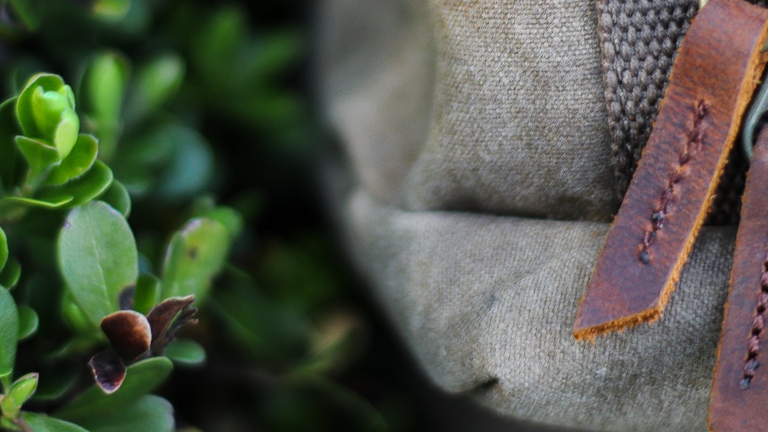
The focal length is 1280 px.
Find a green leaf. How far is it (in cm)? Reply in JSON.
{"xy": [97, 257], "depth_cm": 18.5}
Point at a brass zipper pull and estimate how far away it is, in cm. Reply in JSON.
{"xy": [701, 120], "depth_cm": 18.3}
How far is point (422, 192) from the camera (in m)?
0.213
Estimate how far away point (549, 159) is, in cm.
19.8
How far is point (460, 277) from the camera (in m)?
0.202
